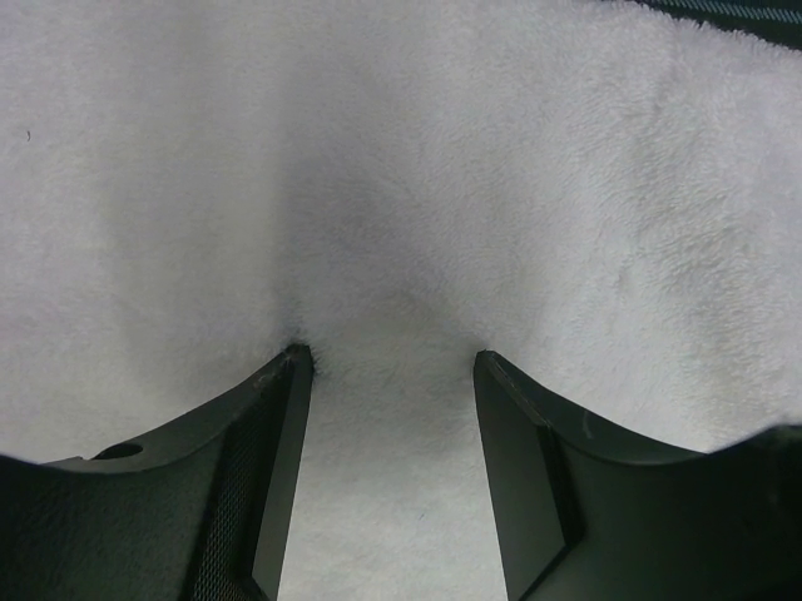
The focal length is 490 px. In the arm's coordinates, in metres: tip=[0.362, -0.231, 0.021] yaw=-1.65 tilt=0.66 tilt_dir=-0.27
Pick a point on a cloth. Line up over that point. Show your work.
Cloth: at (407, 187)
Where the gripper would land: (388, 357)
Offset right in the image ≈ 0.005 m
Offset up in the image ≈ 0.052 m
Image right, in the arm's axes = (cos(yaw), sin(yaw)) = (cos(-1.65), sin(-1.65)) = (-0.079, -0.997)
Image up, in the arm's axes = (-sin(yaw), cos(yaw)) = (0.997, -0.079)
Move = offset right × image right + offset up × image up = 0.005 × (-0.079, -0.997) + 0.052 × (0.997, -0.079) = (0.051, -0.009) m
Goal = tip + move = (0.362, -0.231) + (0.051, -0.009) = (0.413, -0.240) m
Length of the move = √(0.051² + (-0.009)²) = 0.052 m
Lined up already (within 0.02 m)? 0.052 ≥ 0.02, so no
